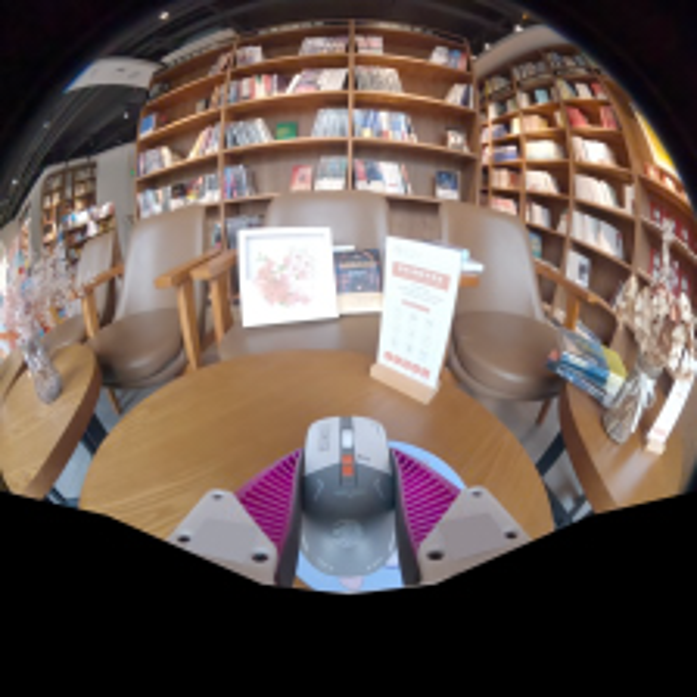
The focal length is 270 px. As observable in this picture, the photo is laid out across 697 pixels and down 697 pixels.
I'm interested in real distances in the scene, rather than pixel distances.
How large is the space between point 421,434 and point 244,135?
195.3cm

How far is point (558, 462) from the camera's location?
78.3cm

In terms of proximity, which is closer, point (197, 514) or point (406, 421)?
point (197, 514)

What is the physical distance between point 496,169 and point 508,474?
3745 millimetres

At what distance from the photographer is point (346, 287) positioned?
2.777 ft

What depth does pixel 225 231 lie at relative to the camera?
1.596m

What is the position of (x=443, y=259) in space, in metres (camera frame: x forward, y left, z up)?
(0.292, -0.110, 0.101)

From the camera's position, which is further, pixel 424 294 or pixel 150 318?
pixel 150 318

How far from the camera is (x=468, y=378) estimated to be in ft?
2.291

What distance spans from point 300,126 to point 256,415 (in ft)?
6.714

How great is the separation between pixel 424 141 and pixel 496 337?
1642mm

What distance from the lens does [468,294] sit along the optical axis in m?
0.943

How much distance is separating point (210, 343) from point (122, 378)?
0.415 m

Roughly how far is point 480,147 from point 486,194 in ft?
6.853

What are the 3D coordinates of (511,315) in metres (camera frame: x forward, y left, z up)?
(0.930, -0.641, 0.124)

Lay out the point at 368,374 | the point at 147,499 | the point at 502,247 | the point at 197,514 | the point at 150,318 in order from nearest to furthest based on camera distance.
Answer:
the point at 197,514 < the point at 147,499 < the point at 368,374 < the point at 150,318 < the point at 502,247

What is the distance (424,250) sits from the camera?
301 millimetres

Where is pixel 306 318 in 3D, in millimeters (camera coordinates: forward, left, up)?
(790, 124, 83)

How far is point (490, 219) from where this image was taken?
2.950 ft

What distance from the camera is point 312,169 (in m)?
1.636

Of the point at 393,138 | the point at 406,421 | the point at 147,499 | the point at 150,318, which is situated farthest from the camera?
the point at 393,138

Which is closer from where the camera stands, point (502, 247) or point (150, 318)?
point (150, 318)

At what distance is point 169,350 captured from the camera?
2.270 ft
